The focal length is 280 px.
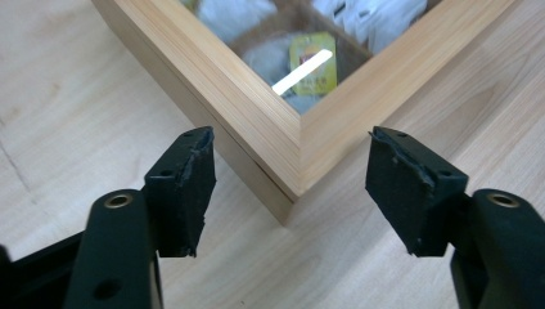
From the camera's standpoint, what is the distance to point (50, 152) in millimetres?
198

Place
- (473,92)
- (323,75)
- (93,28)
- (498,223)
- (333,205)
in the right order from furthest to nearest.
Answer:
(93,28) → (473,92) → (333,205) → (323,75) → (498,223)

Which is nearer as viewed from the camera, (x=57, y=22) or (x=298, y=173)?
(x=298, y=173)

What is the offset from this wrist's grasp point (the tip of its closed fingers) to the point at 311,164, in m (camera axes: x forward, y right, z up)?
(-0.003, 0.005, -0.002)

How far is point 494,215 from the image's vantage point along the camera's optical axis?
0.210ft

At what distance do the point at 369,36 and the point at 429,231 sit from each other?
11.4 centimetres

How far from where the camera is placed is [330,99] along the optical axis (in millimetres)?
117

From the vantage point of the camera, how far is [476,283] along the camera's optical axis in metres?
0.07

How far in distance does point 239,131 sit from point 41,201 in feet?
0.54

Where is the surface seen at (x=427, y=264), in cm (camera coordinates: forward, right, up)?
(17.3, 9.7, -6.9)

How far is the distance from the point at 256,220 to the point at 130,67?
161 mm

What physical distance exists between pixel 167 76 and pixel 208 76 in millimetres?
64

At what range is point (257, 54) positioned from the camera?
153 mm

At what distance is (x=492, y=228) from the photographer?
6.0cm

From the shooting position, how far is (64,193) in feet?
0.61

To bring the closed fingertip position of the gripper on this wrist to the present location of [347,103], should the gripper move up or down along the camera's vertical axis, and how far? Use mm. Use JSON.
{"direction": "up", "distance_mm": 23}

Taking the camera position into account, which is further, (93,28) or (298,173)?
(93,28)

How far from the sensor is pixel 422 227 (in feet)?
0.26

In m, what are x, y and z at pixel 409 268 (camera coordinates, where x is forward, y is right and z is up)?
(0.173, 0.085, -0.071)

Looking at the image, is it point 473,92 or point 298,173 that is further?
point 473,92

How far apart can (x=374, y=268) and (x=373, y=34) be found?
13.8 cm

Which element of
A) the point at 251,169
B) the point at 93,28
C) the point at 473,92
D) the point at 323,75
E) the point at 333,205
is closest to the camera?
the point at 251,169

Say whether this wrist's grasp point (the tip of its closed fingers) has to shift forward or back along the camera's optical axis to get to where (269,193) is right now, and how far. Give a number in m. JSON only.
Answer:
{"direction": "forward", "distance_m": 0.031}

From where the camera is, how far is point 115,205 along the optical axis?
7.2 cm

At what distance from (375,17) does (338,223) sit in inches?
4.92

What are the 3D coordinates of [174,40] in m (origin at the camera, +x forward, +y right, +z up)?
(0.129, -0.046, 0.053)

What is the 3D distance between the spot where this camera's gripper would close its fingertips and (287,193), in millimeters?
14
